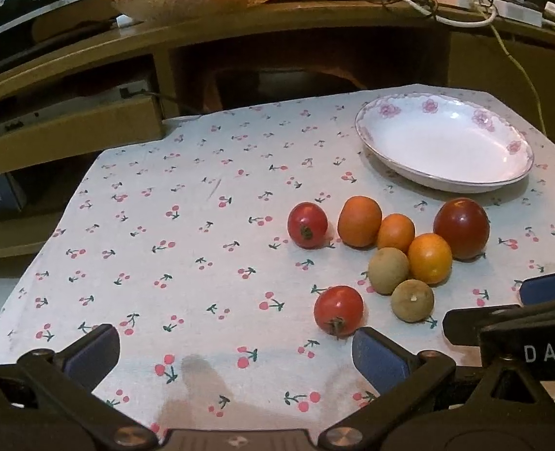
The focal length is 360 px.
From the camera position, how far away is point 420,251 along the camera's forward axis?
212 mm

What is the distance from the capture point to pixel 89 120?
391 millimetres

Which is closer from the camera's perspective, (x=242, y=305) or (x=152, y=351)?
(x=152, y=351)

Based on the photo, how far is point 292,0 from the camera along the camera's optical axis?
46.4cm

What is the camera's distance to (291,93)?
1.715ft

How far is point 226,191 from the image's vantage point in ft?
1.026

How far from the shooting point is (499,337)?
111 mm

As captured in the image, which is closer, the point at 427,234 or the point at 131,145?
the point at 427,234

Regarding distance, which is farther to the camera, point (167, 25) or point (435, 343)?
point (167, 25)

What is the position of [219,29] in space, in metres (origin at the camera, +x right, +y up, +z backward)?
(-0.061, 0.226, -0.368)

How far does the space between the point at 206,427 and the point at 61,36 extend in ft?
2.201

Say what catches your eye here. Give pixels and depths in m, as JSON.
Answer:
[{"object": "wooden TV stand", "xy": [283, 25], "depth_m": 0.388}, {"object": "plate", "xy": [518, 173], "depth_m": 0.260}]

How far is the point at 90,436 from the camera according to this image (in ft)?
0.176

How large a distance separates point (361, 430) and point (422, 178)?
0.236 metres

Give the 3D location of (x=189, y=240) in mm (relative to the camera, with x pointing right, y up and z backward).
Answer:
(-67, -11, -269)

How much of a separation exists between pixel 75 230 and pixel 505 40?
620mm

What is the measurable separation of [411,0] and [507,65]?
0.592ft

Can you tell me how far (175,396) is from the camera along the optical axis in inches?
6.74
